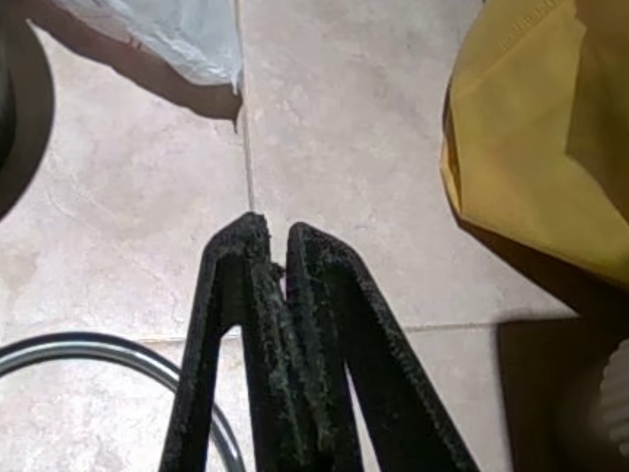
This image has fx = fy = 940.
[request] checking depth order, point (330, 46) or point (73, 295) nearer the camera?
[reply] point (73, 295)
[request] What depth would a depth sensor at the camera report for point (539, 215), in cm?
[reply] ~70.7 centimetres
[request] Could you tell me how far apart point (330, 46) and point (514, 420) really are, in cm?
[reply] ~34.0 centimetres
